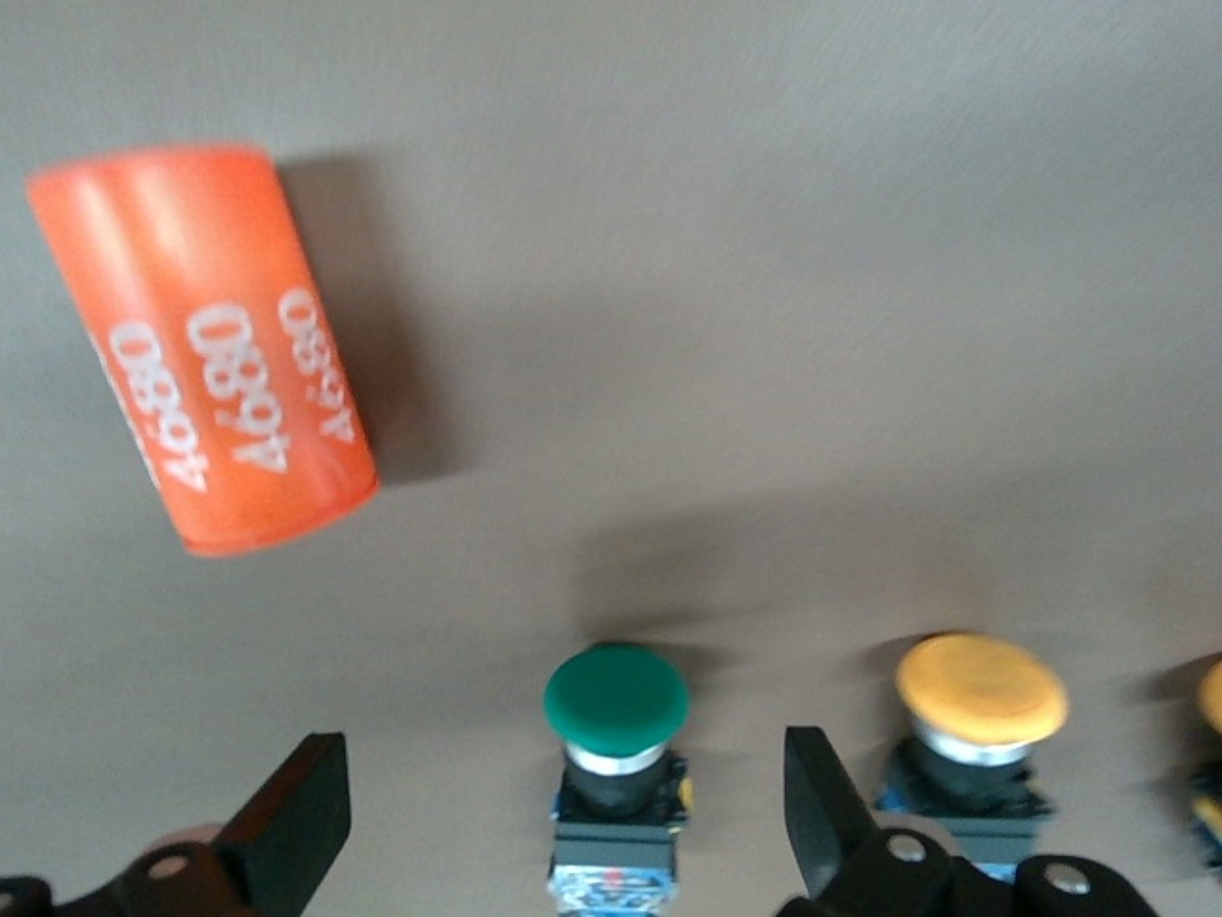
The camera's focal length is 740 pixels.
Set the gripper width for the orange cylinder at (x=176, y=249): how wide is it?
0.046 metres

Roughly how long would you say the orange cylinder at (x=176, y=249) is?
0.083 metres

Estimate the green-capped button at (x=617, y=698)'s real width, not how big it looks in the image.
0.037 metres

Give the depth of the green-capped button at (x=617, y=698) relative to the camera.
0.196 metres

